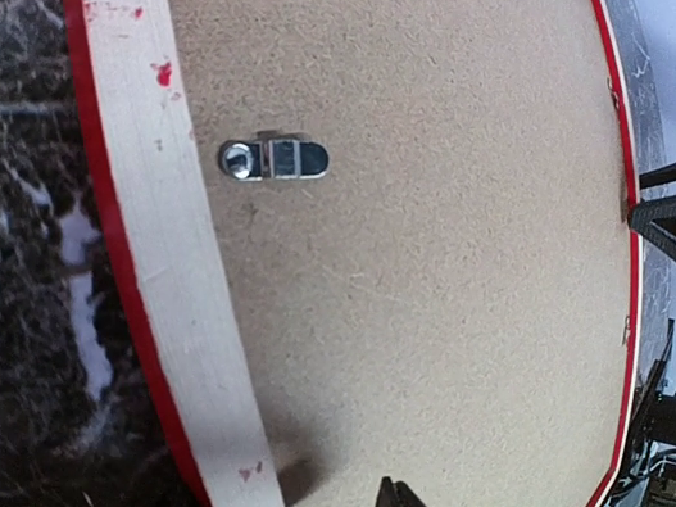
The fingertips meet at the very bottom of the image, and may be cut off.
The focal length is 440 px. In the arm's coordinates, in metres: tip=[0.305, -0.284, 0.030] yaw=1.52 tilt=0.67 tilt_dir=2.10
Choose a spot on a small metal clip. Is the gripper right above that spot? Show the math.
Small metal clip: at (276, 155)
Going straight down, the gripper lands at: (275, 495)
Gap right in the image ≈ 0.005 m
Gap up in the image ≈ 0.079 m
Image right, in the arm's axes = (cos(yaw), sin(yaw)) = (cos(1.52), sin(1.52)) = (0.051, 0.999)
Image up, in the arm's axes = (-sin(yaw), cos(yaw)) = (-0.999, 0.051)
Move = gap right * image right + gap up * image up = 0.005 * (0.051, 0.999) + 0.079 * (-0.999, 0.051) = (-0.079, 0.009) m
Goal = tip + move = (0.305, -0.284) + (-0.079, 0.009) = (0.226, -0.275) m
Distance to move = sqrt((-0.079)^2 + 0.009^2) = 0.080 m
Lined up (within 0.02 m)? 0.080 >= 0.02, so no
